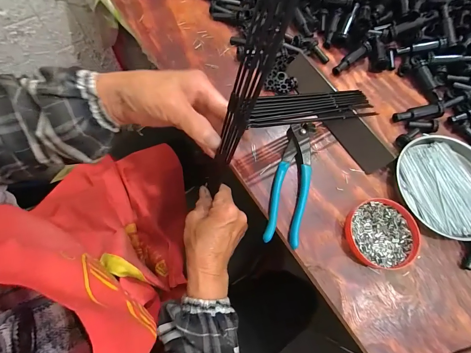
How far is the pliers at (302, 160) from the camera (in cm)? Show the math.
Edges: (313, 124), (292, 249)
True span across the view: about 15.8 cm
Span in pixels = sqrt((313 - 292)^2 + (249 - 124)^2) = 127 px
Focal length: about 270 px
Depth = focal length * true span / span in pixels = 270 * 15.8 / 127 = 33.6 cm
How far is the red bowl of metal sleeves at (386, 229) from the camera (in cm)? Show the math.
Edges: (344, 233), (420, 233)
True span across the view: about 9.0 cm
Span in pixels = 420 - 344 = 76 px
Depth = focal length * true span / span in pixels = 270 * 9.0 / 76 = 32.0 cm
